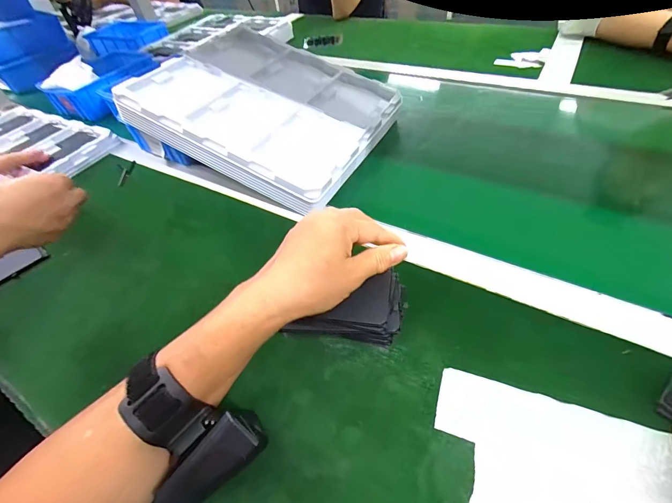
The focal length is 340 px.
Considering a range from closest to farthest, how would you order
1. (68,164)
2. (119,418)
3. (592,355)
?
(119,418), (592,355), (68,164)

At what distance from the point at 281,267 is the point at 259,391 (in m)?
0.112

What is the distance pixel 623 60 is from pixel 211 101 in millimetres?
759

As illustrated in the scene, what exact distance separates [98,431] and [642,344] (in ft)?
1.319

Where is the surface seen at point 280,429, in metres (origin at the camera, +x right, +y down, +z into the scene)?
(-0.042, 0.137, 0.259)

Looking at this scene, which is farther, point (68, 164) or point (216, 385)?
point (68, 164)

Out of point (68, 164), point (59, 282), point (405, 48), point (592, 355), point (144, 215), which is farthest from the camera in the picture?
point (405, 48)

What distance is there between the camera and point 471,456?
0.240m

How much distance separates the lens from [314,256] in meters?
0.242

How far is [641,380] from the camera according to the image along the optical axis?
0.260 m

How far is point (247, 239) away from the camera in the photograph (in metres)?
0.430

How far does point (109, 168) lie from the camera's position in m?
0.545

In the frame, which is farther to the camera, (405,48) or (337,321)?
(405,48)

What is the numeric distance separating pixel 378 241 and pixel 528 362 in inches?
6.38

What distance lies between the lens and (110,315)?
345 mm

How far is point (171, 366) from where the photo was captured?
0.223m

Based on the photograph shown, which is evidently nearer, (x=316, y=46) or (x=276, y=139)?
(x=276, y=139)

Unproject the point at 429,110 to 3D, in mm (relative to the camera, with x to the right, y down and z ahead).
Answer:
(161, -243, 583)

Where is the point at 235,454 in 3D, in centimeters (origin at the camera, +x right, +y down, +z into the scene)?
(-6.4, 12.9, 21.6)

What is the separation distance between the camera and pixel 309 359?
0.303 meters

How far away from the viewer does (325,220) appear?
0.852 ft

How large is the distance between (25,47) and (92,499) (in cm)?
101.6

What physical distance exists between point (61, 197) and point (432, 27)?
0.878 meters
